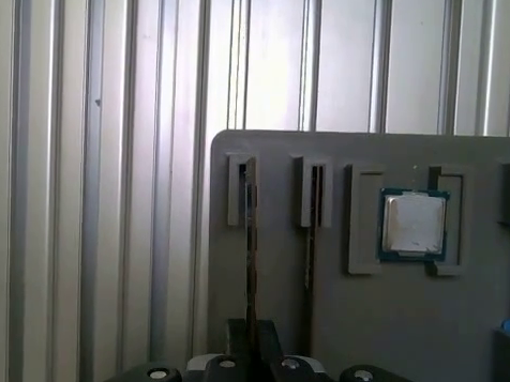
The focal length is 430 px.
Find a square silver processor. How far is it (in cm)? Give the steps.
Pixel: (415, 215)
Endpoints: (411, 255), (416, 193)
Size in the image = √((416 − 411)² + (255 − 193)²) = 62 px
Physical size ≈ 3.2 cm
Depth = focal length × physical size ÷ size in the image = 430 × 3.2 ÷ 62 = 22.2 cm
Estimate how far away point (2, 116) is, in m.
0.230
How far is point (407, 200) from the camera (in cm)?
21.4
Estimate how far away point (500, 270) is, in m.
0.228
